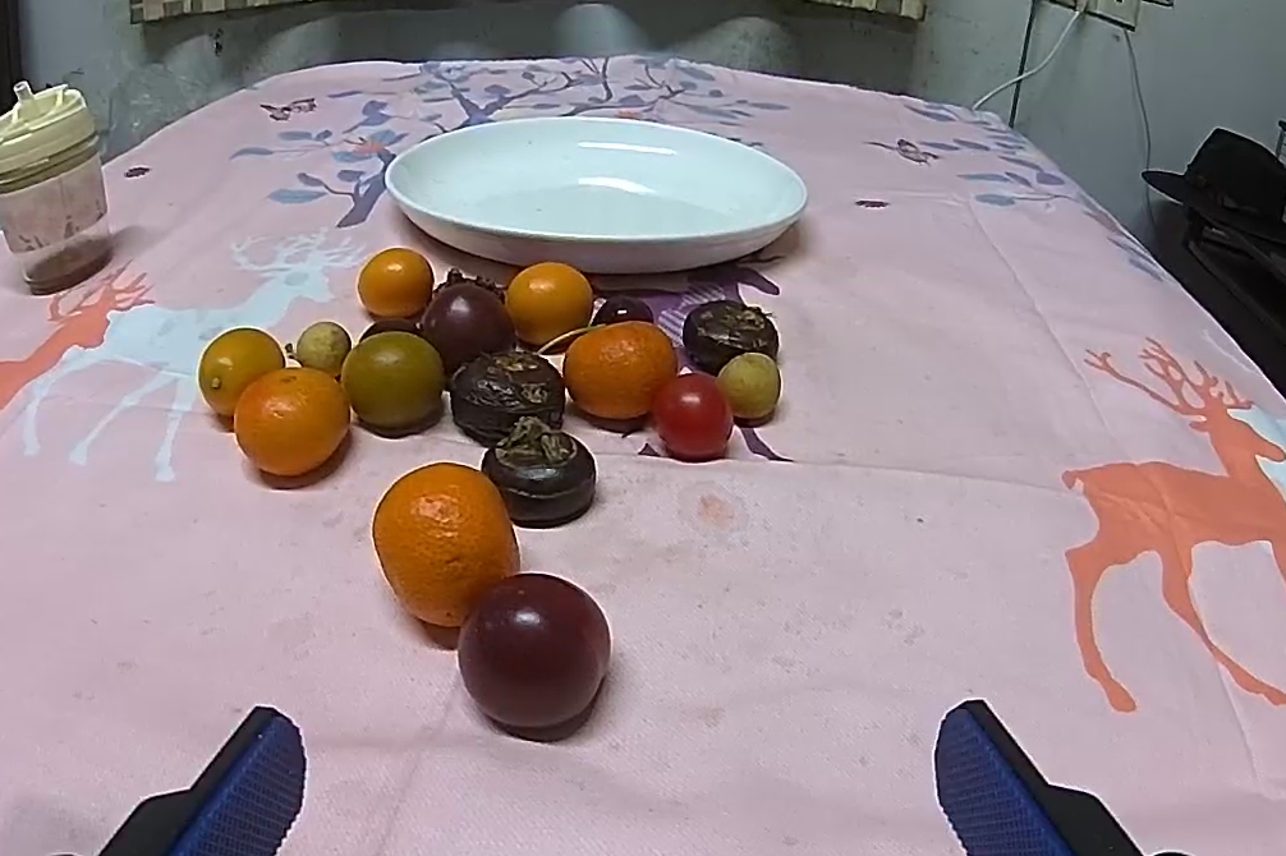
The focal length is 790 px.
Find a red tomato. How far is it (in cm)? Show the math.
Position in the image: (692, 415)
Edges: (692, 372), (692, 463)
Apparent size = 463 - 372 = 91 px
Real size ≈ 3.3 cm
Depth = focal length · real size / apparent size = 790 · 3.3 / 91 = 28.6 cm
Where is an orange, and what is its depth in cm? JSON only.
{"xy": [445, 542], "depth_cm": 20.0}
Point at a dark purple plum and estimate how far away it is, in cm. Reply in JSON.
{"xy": [532, 653], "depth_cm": 18.1}
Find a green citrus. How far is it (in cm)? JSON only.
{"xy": [393, 380], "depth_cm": 27.9}
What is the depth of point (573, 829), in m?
0.163
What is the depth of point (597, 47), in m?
1.186
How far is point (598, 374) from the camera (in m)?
0.288
